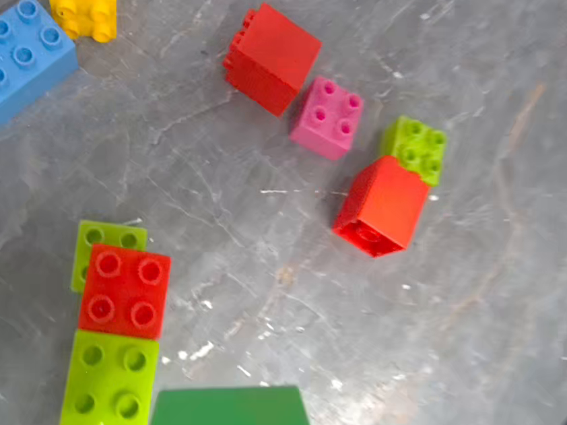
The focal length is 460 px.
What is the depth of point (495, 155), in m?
0.304
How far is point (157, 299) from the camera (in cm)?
18.0
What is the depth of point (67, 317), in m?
0.225
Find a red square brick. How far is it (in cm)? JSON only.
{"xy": [124, 290], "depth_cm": 17.9}
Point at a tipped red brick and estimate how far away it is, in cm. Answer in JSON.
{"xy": [271, 55], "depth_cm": 23.9}
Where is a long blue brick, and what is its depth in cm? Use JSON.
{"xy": [2, 65], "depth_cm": 21.7}
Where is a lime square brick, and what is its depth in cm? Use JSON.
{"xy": [418, 147], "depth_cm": 26.6}
